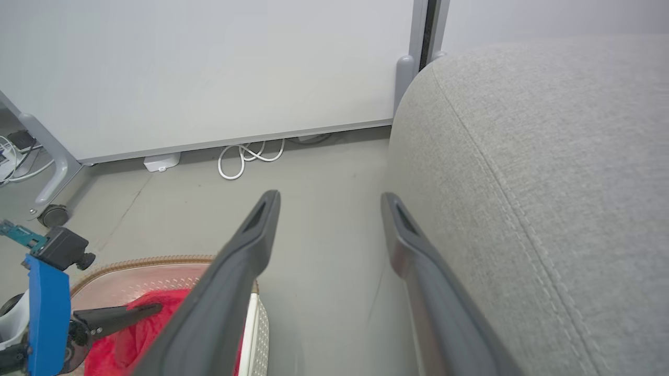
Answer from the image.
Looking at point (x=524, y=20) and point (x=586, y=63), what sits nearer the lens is point (x=586, y=63).
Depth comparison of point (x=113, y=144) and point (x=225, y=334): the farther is point (x=113, y=144).
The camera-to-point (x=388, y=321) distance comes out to 42.6 centimetres.
